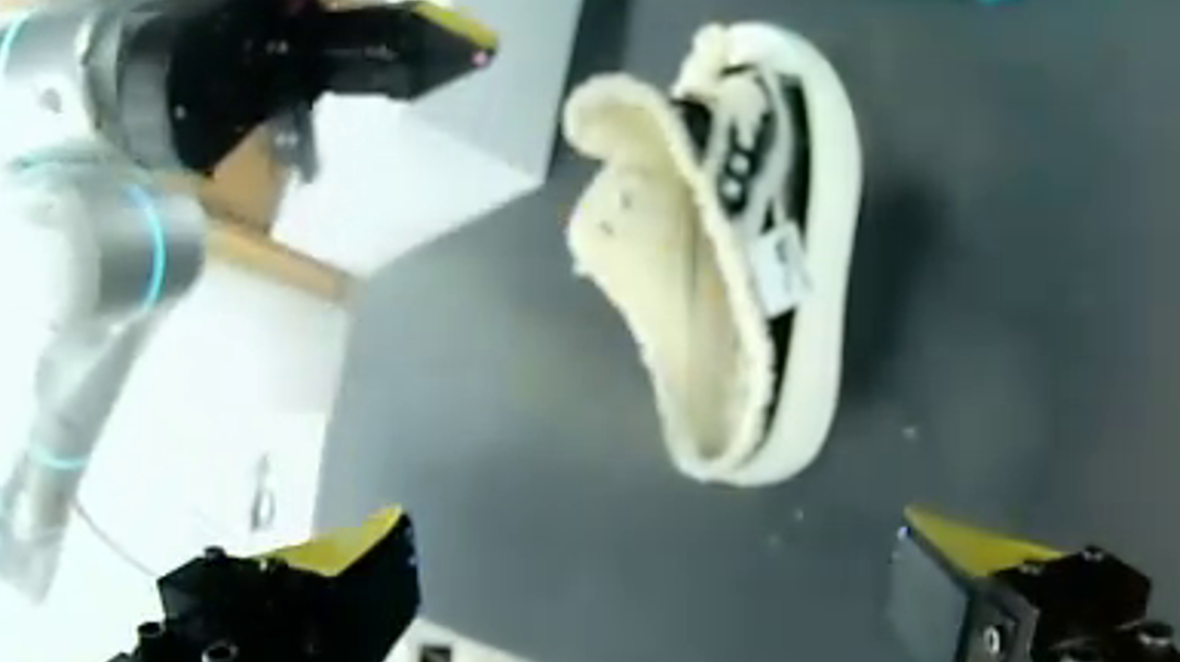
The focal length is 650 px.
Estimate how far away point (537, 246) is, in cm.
52.1
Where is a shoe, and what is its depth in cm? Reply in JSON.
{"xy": [734, 246], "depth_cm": 26.4}
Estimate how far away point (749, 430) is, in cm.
27.3
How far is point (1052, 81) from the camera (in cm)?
26.6
